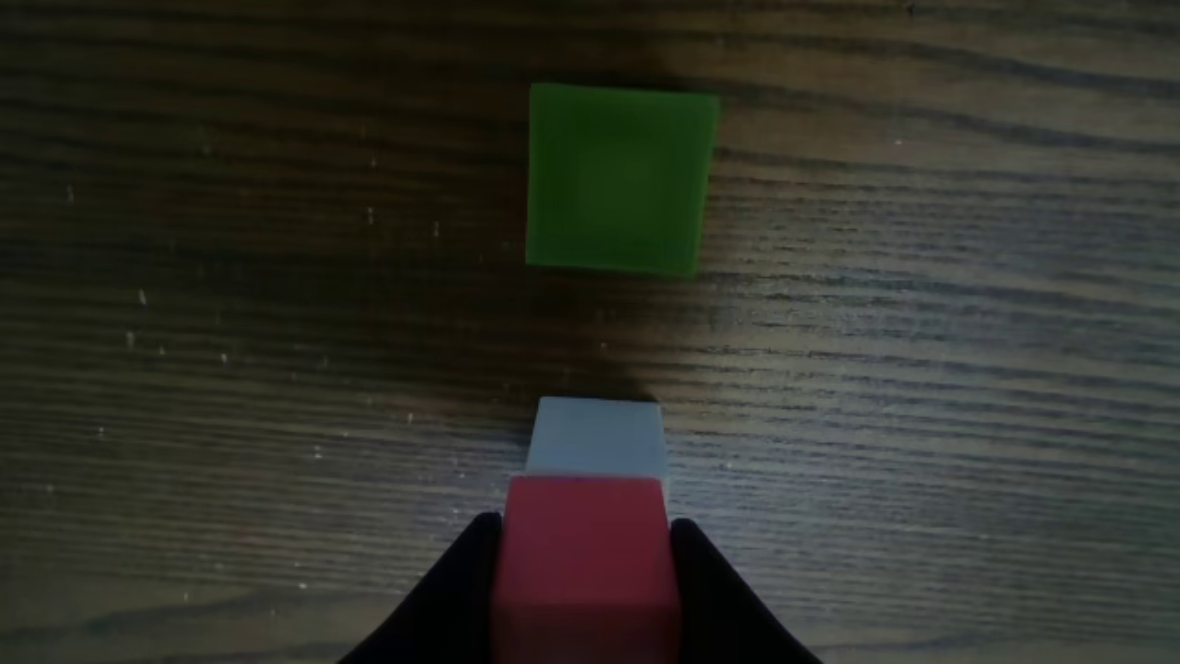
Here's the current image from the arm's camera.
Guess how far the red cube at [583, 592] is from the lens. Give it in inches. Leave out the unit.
3.0

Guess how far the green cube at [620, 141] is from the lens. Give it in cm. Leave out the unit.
8.5

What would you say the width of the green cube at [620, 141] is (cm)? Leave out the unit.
2.5

